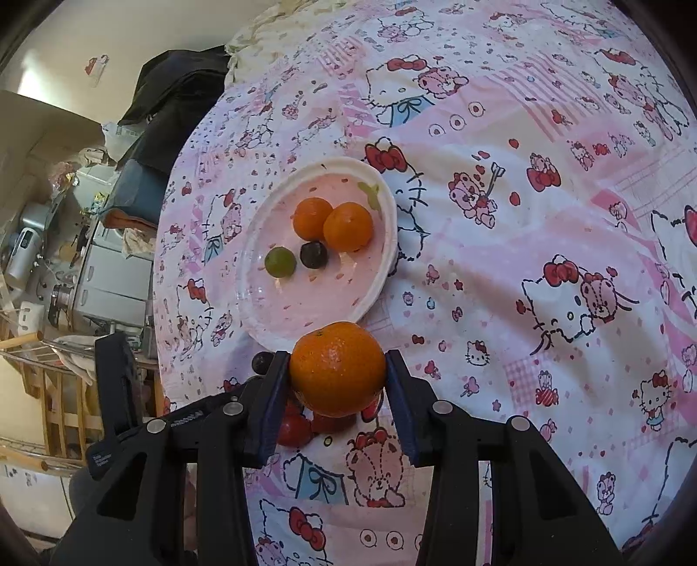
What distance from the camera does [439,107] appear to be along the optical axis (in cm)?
19.4

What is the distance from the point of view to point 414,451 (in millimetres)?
64

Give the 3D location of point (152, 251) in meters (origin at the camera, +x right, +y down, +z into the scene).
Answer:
(-0.668, -0.138, 0.798)

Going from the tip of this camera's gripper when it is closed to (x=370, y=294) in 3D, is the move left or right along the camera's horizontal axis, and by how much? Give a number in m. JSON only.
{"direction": "right", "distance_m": 0.022}

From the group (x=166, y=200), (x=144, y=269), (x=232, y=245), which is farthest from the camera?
(x=144, y=269)

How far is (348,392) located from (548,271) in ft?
0.438

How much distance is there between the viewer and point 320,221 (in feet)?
0.782

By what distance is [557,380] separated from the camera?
0.359 feet

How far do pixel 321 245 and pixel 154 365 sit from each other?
63.00 inches

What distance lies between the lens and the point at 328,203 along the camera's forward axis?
24.4 centimetres

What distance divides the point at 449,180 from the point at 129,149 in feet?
2.876

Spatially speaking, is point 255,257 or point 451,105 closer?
point 451,105

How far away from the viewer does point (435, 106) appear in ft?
0.647

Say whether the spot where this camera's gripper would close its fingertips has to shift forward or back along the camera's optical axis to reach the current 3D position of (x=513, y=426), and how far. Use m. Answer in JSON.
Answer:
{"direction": "back", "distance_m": 0.067}

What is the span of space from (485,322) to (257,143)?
1.401 ft

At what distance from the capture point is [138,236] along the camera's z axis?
28.28 inches

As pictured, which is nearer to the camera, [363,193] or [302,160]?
[363,193]

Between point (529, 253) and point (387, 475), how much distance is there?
0.574 ft

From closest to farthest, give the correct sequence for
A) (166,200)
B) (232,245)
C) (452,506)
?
(452,506)
(232,245)
(166,200)

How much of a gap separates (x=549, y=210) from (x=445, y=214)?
0.268 feet

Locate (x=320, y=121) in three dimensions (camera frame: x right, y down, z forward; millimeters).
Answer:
(-23, -224, 306)

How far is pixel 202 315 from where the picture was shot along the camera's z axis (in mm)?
362

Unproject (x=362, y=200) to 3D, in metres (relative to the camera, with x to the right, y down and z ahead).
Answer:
(0.023, -0.084, 0.241)

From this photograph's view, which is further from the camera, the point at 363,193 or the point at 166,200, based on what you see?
the point at 166,200

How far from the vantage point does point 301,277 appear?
0.272m

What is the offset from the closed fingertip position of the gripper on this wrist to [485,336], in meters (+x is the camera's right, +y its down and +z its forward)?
(0.091, -0.007, 0.019)

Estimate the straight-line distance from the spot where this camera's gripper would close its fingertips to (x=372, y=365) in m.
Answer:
0.029
